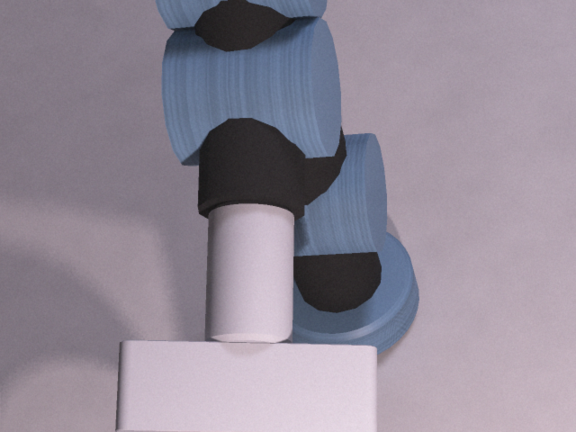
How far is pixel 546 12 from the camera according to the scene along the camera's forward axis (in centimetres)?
125.0

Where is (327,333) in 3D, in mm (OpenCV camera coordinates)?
(27, 80, 1057)

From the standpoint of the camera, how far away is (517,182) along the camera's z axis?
3.765 ft

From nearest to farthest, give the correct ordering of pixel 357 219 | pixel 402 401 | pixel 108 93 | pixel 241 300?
1. pixel 241 300
2. pixel 357 219
3. pixel 402 401
4. pixel 108 93

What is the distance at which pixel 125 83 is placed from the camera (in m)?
1.31

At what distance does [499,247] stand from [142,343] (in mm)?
376

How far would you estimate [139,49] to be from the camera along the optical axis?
1.33m

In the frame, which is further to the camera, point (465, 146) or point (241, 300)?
point (465, 146)

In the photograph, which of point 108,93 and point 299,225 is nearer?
point 299,225

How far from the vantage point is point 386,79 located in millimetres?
1243

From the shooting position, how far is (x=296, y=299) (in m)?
1.08

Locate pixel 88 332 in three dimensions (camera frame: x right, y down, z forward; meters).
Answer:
(-0.148, 0.086, 1.149)

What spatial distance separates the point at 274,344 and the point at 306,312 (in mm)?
252

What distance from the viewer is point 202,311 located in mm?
1137

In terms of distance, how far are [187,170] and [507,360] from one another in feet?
1.04

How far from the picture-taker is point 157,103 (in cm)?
128.4

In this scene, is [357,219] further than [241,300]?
Yes

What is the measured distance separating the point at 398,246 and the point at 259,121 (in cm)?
27.4

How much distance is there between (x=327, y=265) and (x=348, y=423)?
22.8 cm

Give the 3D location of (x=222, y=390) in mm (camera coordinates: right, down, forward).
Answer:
(-34, 91, 813)

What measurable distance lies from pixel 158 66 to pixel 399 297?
360 millimetres

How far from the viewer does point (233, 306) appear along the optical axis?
82.0 centimetres

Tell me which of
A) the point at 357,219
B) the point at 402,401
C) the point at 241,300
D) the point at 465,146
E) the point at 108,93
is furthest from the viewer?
the point at 108,93
